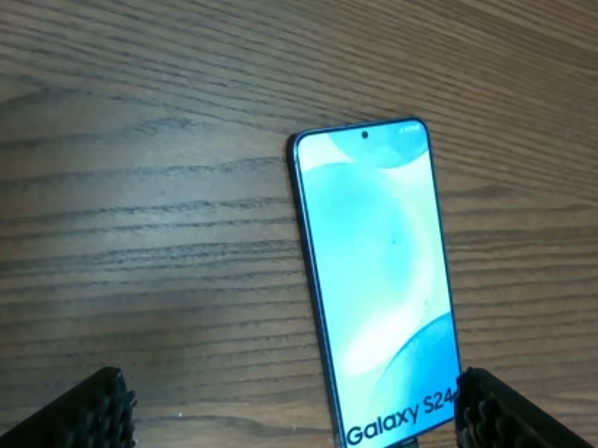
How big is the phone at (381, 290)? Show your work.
Real size: about 15.8 cm
Edges: (355, 126), (406, 439)
Size in pixels = sqrt((406 - 355)^2 + (439 - 126)^2) = 317 px
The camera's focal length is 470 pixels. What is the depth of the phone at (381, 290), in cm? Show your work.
Distance from the camera = focal length * real size / size in pixels = 470 * 15.8 / 317 = 23.4 cm
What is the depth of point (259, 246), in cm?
21.3
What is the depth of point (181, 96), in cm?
19.9
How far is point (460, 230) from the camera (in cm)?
25.9
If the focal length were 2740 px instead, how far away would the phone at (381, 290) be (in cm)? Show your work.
Distance from the camera = focal length * real size / size in pixels = 2740 * 15.8 / 317 = 136.6 cm
